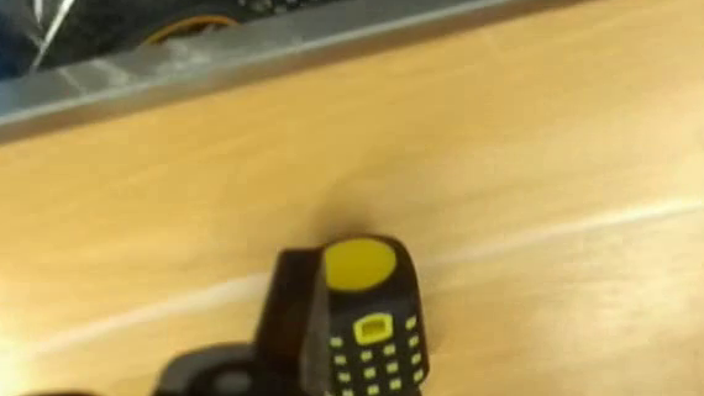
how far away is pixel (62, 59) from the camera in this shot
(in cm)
Around 29.4 centimetres.
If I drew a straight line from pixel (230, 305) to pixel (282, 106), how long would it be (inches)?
2.5 inches
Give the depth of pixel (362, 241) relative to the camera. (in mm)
Close to 258 millimetres.
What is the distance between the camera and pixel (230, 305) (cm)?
Depth: 27.4 centimetres.
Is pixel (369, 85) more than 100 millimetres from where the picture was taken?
Yes
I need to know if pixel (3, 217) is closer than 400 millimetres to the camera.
Yes
